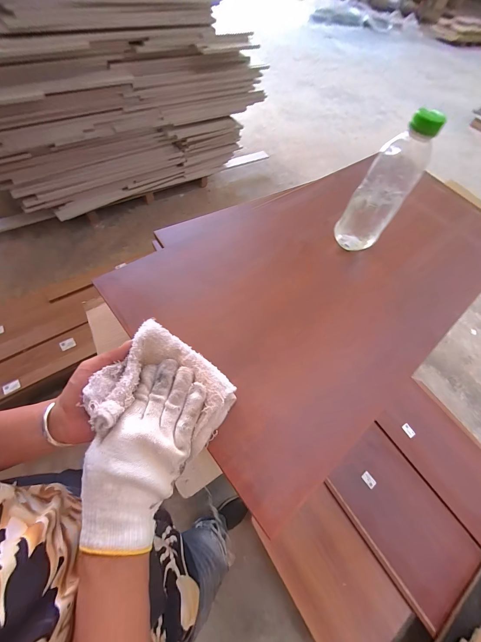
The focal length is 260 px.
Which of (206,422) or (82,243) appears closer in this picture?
(206,422)

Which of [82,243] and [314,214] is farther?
[82,243]

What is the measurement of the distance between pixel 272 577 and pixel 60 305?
1525mm

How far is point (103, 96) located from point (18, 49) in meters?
0.315

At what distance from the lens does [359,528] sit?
1076 millimetres

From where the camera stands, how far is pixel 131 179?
5.404ft

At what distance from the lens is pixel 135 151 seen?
1562mm

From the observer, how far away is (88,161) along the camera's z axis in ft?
4.674

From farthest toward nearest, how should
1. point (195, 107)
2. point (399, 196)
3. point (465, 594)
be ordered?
point (195, 107)
point (465, 594)
point (399, 196)

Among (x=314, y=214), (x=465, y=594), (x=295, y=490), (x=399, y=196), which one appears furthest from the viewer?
(x=465, y=594)

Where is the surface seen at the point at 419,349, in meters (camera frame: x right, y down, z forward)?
(0.290, 0.046, 0.419)

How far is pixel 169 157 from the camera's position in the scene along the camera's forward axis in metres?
1.734

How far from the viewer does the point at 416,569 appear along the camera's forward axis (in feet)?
3.276

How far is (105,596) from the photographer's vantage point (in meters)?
0.220

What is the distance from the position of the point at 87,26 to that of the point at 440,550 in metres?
2.545

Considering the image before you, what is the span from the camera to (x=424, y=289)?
491 mm

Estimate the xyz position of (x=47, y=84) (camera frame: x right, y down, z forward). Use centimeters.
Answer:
(-81.6, -100.2, 109.3)

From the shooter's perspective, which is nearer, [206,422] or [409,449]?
[206,422]

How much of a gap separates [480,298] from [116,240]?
8.396ft

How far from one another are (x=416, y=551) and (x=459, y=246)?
120.8 cm

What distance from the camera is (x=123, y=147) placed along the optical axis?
4.899 ft

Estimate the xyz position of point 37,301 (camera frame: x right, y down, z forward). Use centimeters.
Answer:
(-106.5, -10.4, 135.7)

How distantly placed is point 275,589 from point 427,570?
59.4 centimetres
